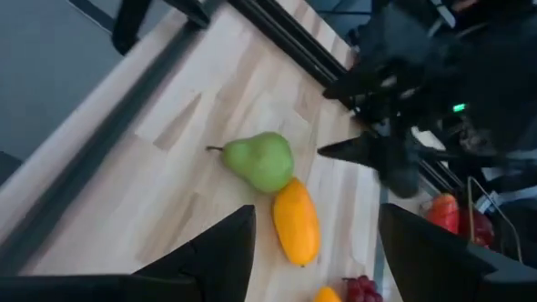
1. Find the distance between the green pear and the camera. Report lengths in cm. A rough figure will do.
36cm
2. How far to the side of the end effector does the green pear lie? Report lengths in cm. A rough figure will do.
left by 5cm
